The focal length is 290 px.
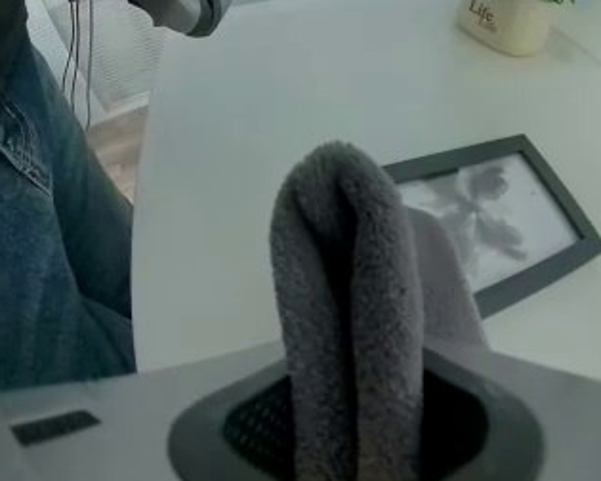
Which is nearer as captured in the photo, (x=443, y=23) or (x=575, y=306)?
(x=575, y=306)

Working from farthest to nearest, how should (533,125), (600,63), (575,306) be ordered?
(600,63) > (533,125) > (575,306)

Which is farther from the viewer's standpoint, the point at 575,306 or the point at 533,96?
the point at 533,96

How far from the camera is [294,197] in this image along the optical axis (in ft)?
0.26

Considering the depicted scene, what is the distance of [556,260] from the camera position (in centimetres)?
13.7

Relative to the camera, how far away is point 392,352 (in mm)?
67

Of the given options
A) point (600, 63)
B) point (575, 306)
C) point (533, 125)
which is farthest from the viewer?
point (600, 63)

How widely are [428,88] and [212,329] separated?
26.0 centimetres

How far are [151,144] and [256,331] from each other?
181 mm

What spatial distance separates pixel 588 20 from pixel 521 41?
0.584ft

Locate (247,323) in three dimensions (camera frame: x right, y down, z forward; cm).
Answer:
(-3.0, 4.6, 16.1)

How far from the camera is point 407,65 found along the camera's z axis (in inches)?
9.62

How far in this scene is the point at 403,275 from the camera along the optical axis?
0.07 m

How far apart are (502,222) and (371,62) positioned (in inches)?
8.19

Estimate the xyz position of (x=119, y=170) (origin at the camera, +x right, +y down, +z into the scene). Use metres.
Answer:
(-0.918, -0.315, 1.354)

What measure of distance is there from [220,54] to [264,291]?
27.3 centimetres

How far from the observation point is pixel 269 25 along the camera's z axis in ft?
1.01

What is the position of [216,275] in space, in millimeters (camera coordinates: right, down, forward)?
(-50, 21, 175)

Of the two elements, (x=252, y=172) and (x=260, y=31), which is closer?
(x=252, y=172)

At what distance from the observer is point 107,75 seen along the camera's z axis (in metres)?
1.41

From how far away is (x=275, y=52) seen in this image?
0.907 ft

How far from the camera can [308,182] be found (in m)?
0.07

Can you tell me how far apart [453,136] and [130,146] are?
5.429 ft
